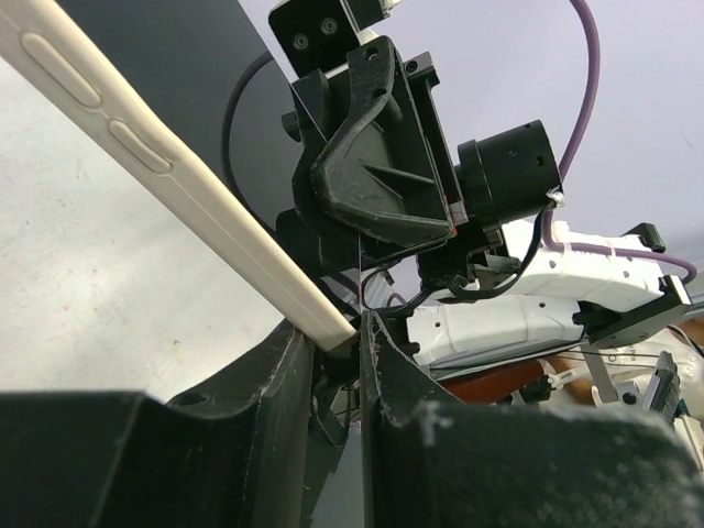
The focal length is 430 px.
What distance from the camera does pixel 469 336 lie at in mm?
501

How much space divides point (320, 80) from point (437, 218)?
0.09m

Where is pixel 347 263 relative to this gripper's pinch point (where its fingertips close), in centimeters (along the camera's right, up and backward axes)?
(0.4, 1.9, -3.8)

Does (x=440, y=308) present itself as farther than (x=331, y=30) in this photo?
Yes

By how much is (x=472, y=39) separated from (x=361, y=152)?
0.60 m

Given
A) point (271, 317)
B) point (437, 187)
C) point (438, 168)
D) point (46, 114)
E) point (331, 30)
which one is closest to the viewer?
point (437, 187)

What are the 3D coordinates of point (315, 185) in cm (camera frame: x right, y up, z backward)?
(-1.0, 2.5, -13.1)

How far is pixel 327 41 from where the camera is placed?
23.6 centimetres

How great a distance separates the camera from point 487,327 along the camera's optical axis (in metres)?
0.50

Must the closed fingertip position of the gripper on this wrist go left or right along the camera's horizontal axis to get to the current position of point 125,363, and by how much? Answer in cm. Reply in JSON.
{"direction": "left", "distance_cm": 19.7}

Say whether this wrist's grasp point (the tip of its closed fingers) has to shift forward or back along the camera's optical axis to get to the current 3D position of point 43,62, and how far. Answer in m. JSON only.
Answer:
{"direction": "back", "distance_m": 0.085}

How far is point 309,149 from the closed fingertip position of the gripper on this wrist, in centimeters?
7.1

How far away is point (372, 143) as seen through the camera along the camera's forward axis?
17.8cm

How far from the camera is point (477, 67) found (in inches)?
26.12

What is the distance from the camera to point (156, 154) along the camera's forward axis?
77mm

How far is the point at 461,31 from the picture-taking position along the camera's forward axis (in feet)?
2.11

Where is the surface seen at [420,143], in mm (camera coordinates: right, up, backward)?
(32, 56, -194)

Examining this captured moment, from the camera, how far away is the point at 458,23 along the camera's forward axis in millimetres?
640

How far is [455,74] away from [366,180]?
60.5 cm

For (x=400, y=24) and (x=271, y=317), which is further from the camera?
(x=400, y=24)

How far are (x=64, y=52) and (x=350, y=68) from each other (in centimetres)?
15.7

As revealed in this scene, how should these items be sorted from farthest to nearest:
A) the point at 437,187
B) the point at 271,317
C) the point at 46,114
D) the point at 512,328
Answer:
the point at 271,317, the point at 512,328, the point at 46,114, the point at 437,187

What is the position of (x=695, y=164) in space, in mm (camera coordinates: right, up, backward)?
(543, 164, -670)

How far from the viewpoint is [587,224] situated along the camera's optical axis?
2.488ft

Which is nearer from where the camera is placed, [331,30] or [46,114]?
[331,30]

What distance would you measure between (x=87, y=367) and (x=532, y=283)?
390 mm

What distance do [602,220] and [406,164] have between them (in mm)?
695
